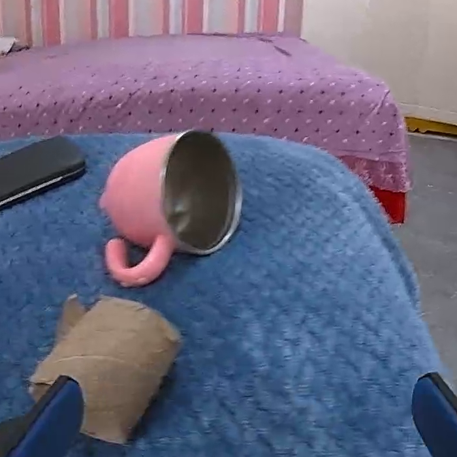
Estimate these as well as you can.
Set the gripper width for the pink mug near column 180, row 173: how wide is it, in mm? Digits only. 90
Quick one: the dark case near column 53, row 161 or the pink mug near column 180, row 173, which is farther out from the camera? dark case
